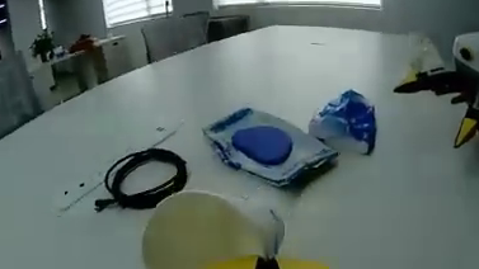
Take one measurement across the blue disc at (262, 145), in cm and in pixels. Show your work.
True span ~ 8.9 cm
Edges: (234, 145), (291, 145)
Span in pixels = 291 - 234 = 57 px
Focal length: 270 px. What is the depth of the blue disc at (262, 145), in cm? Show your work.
Depth = focal length * true span / span in pixels = 270 * 8.9 / 57 = 42.2 cm
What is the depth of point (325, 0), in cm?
217.3
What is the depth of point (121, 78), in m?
0.924
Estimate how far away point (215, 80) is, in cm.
76.7
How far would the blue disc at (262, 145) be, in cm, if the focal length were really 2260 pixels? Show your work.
Depth = focal length * true span / span in pixels = 2260 * 8.9 / 57 = 352.9 cm
